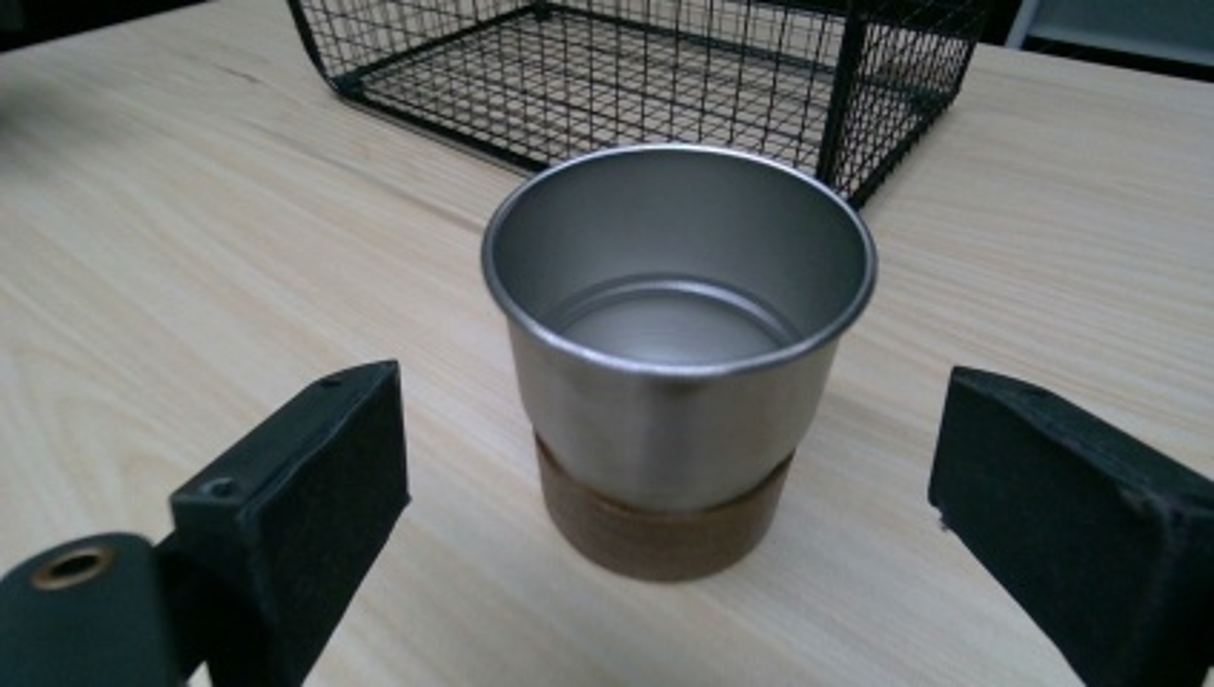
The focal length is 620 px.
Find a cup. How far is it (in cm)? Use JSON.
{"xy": [680, 261], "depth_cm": 17.6}
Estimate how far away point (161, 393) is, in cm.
21.1
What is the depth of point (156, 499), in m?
0.181
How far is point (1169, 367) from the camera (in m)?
0.213
